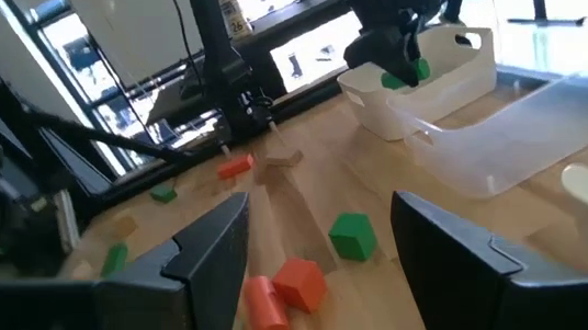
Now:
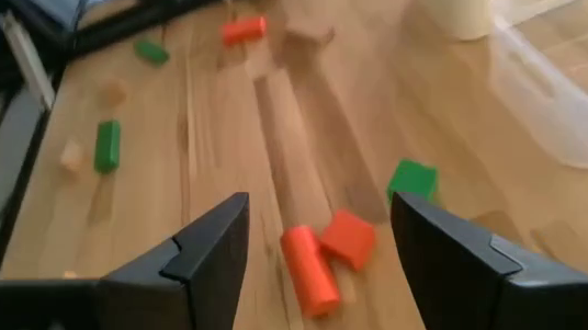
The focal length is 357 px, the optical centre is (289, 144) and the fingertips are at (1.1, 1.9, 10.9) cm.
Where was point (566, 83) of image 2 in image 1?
[432, 127]
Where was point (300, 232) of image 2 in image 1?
[259, 281]
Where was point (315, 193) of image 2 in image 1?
[277, 256]
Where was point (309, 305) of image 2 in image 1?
out of view
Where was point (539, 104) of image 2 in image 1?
[431, 152]
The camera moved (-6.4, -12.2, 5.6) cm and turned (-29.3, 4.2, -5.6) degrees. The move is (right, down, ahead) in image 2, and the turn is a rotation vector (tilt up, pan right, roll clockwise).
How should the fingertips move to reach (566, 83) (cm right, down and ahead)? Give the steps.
Match in image 1: (432, 127)
Lens distortion: small
Without the rotation = (432, 127) rotated by (29.3, -4.2, 5.6) degrees = (433, -59)
Parallax in y = -59 − 83 = -142 px
Pixels from centre = -59 − 144 = -203 px
Depth = (focal length × move down − pixels from centre × move ahead) ÷ parallax = (357 × (-12.2) − (-203) × 5.6) ÷ (-142) = (-4355.4 − (-1136.8)) ÷ (-142) = -3218.6 ÷ (-142) = 22.7 cm
Right of the camera ≈ 17.8 cm
Down from the camera ≈ -3.9 cm
Offset = (right, down, depth) − fingertips = (17.8, -3.9, 22.7) − (1.1, 1.9, 10.9) = (16.7, -5.8, 11.8) cm
Between the fingers? no
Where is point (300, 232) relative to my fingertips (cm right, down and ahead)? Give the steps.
Match in image 1: (259, 281)
Lens distortion: small
Without the rotation = (259, 281) rotated by (29.3, -4.2, 5.6) degrees = (230, 88)
Parallax in y = 88 − 232 = -144 px
Pixels from centre = 88 − 144 = -56 px
Depth = (focal length × move down − pixels from centre × move ahead) ÷ parallax = (357 × (-12.2) − (-56) × 5.6) ÷ (-144) = (-4355.4 − (-313.6)) ÷ (-144) = -4041.8 ÷ (-144) = 28.1 cm
Right of the camera = (x − centre x) × depth ÷ focal length = (300 − 289) × 28.1 ÷ 357 = 0.9 cm
Down from the camera = (y − centre y) × depth ÷ focal length = (232 − 144) × 28.1 ÷ 357 = 6.9 cm
Offset = (right, down, depth) − fingertips = (0.9, 6.9, 28.1) − (1.1, 1.9, 10.9) = (-0.2, 5.0, 17.2) cm
Between the fingers? no
